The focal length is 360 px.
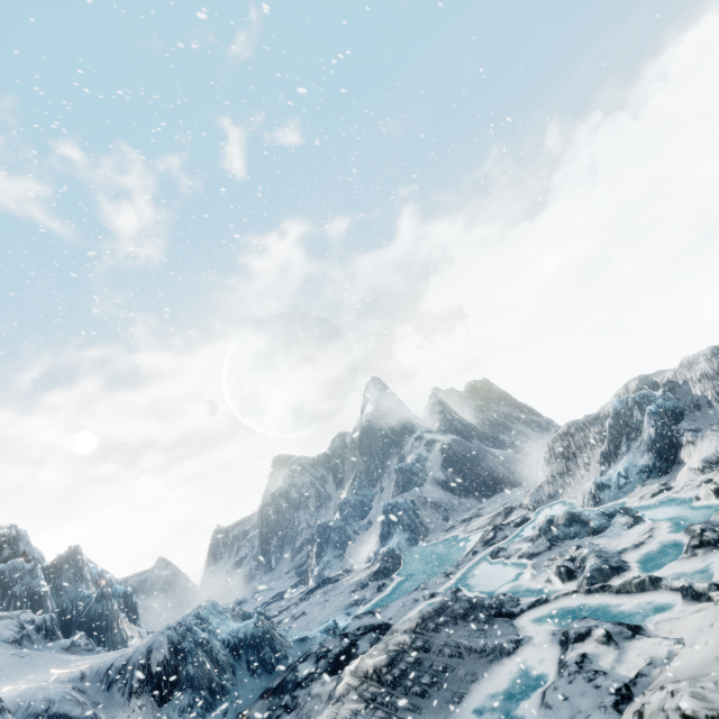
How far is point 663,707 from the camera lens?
20.5ft

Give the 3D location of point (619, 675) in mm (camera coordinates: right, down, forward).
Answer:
(6149, 7477, 8500)

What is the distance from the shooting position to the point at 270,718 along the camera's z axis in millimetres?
15539

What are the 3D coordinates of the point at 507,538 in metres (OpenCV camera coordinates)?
(10.89, 13.21, 26.50)

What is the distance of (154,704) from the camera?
1744 centimetres

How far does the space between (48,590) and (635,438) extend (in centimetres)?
4781

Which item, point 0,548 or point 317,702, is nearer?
point 317,702

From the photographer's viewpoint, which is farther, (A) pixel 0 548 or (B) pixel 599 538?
(A) pixel 0 548

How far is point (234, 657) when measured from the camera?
806 inches

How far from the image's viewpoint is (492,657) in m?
11.9

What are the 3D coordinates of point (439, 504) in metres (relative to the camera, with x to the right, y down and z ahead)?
(11.37, 20.59, 50.88)

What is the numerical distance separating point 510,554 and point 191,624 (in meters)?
19.4

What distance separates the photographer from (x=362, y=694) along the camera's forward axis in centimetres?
1129

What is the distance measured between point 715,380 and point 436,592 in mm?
22495

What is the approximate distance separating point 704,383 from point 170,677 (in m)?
36.3

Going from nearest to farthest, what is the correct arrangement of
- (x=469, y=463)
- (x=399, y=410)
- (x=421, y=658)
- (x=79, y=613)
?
1. (x=421, y=658)
2. (x=79, y=613)
3. (x=469, y=463)
4. (x=399, y=410)

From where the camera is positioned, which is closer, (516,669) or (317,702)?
(516,669)

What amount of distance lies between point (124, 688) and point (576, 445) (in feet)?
117

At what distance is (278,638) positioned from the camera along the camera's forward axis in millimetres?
21484

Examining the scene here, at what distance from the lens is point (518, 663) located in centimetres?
1141

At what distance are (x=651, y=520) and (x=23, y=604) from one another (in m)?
42.2

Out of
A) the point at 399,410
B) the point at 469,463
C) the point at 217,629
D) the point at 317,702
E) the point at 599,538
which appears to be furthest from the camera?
the point at 399,410

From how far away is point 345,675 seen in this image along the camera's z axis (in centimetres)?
1224
